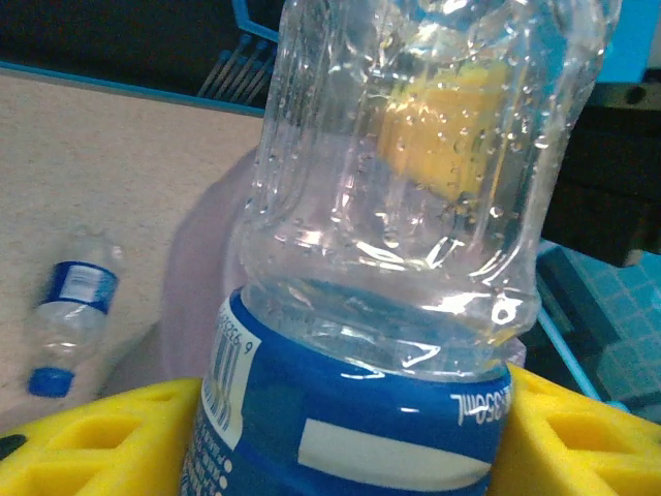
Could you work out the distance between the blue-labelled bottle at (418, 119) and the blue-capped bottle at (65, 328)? It's about 38.2 cm.
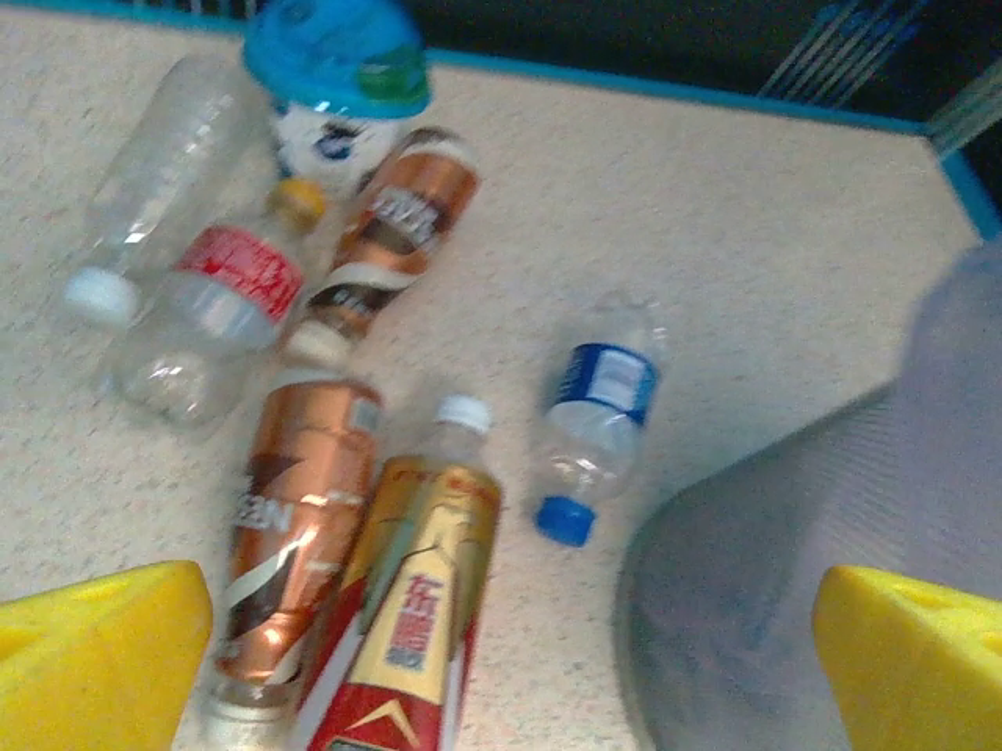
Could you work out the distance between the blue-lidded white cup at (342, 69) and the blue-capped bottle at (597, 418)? It's about 23.1 cm.
